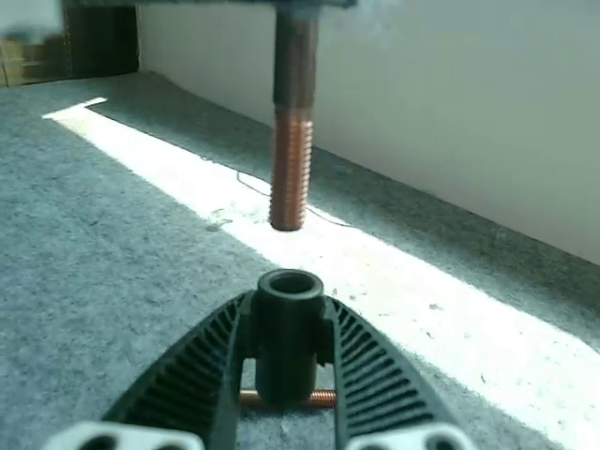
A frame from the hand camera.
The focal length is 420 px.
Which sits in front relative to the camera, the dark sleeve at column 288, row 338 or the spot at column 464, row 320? dark sleeve at column 288, row 338
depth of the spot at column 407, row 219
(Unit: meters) 0.425
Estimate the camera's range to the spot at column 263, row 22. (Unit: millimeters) 534
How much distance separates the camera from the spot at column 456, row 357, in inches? 11.0
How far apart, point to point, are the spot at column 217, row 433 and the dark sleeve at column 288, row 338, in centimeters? 4.3
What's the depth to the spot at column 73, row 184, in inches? 15.3
